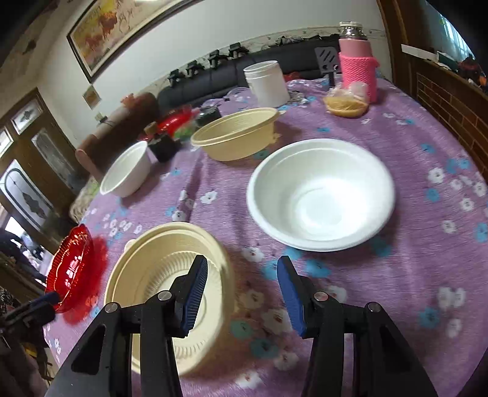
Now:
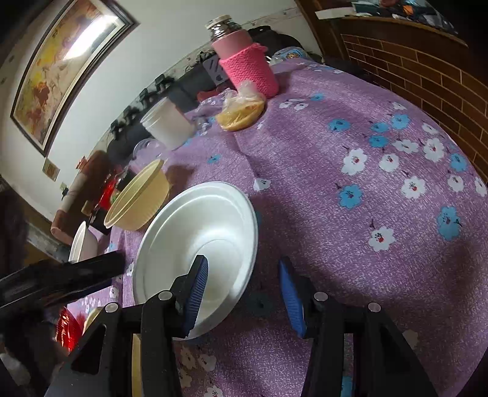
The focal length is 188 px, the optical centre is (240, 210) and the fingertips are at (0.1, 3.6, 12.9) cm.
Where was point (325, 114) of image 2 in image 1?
[419, 136]
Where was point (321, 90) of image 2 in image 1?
[413, 117]
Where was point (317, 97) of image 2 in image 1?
[410, 121]
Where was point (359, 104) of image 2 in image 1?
[441, 140]
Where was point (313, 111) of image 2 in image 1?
[410, 130]
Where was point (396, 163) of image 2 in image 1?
[460, 187]
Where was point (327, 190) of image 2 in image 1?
[419, 185]
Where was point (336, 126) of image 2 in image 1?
[426, 148]
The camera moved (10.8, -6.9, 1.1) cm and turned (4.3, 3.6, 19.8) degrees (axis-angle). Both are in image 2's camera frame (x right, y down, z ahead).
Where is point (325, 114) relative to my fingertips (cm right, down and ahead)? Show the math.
Same point in image 1: (419, 136)
Lens distortion: too large to triangulate
Depth ~ 18.8 cm
Right of the camera ~ 10.2 cm
Down from the camera ~ -11.7 cm
From the fingertips = (right, down, depth) - fingertips = (10.2, -11.7, 18.8) - (0.1, 3.6, 12.9) = (10.1, -15.3, 5.9) cm
Is that point where the fingertips would close? no
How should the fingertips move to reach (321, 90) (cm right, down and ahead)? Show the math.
Same point in image 1: (413, 117)
Lens distortion: too large to triangulate
Depth ~ 21.5 cm
Right of the camera ~ 11.7 cm
Down from the camera ~ -17.7 cm
From the fingertips = (right, down, depth) - fingertips = (11.7, -17.7, 21.5) - (0.1, 3.6, 12.9) = (11.6, -21.3, 8.6) cm
Is that point where the fingertips would close? no
